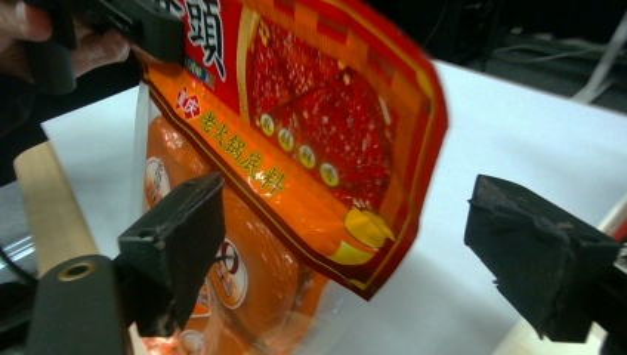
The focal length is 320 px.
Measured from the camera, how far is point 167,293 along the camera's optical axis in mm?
67

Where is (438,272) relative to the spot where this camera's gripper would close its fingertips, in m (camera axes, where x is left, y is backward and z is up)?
(-0.088, -0.134, -0.065)

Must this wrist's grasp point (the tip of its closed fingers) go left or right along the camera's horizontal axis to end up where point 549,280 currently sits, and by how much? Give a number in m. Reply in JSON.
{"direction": "right", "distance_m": 0.040}

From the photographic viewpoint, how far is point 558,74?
61.27 inches

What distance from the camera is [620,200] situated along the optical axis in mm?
277

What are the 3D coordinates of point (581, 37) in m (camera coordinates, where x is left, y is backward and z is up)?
(-1.442, -1.705, 0.751)

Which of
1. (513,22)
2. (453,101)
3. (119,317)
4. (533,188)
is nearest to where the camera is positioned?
(119,317)

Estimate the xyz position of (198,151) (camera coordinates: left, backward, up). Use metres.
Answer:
(0.054, -0.152, 0.013)

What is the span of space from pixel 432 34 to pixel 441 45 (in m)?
0.08

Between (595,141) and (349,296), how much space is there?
308 millimetres

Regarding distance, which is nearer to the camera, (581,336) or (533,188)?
(581,336)

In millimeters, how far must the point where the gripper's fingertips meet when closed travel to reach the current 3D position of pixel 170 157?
101

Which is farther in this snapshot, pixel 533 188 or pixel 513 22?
pixel 513 22

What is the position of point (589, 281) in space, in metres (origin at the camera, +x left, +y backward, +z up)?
(-0.054, -0.062, -0.020)

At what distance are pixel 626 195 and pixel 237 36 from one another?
0.35 m

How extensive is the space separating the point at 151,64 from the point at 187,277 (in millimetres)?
135

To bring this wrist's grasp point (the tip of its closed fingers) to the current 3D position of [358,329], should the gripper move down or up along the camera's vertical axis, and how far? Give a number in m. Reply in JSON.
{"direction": "down", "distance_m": 0.097}

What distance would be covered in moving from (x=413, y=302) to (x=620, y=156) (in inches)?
10.52

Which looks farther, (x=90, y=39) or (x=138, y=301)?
(x=90, y=39)

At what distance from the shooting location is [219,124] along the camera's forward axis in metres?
0.14

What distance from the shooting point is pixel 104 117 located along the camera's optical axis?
0.47 meters

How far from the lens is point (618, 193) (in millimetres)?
282

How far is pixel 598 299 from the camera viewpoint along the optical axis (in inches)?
2.45

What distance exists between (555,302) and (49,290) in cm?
9.6

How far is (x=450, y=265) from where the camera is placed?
25.0 cm

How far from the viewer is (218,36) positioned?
13.1cm

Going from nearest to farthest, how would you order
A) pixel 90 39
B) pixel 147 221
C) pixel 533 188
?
pixel 147 221
pixel 90 39
pixel 533 188
